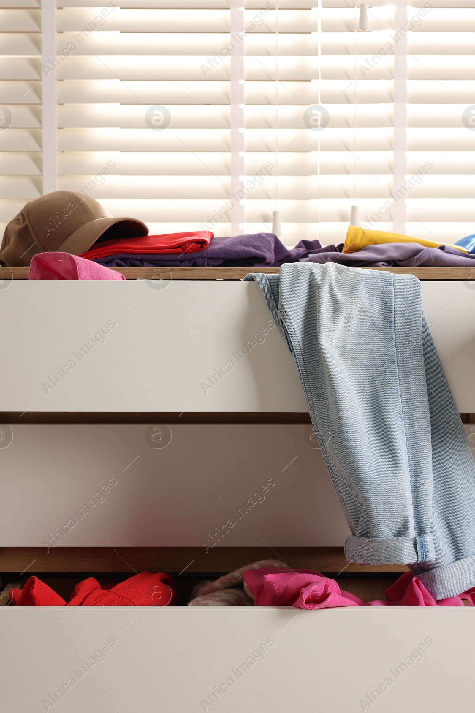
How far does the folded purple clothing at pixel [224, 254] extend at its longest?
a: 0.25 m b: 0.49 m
b: 0.49 m
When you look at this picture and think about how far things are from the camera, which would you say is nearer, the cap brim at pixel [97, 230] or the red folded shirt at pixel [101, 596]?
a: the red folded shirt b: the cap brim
a: the red folded shirt
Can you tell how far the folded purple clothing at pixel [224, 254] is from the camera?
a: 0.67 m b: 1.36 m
b: 1.36 m
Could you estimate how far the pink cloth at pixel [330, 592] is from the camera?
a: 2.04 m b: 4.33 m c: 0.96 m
c: 0.96 m
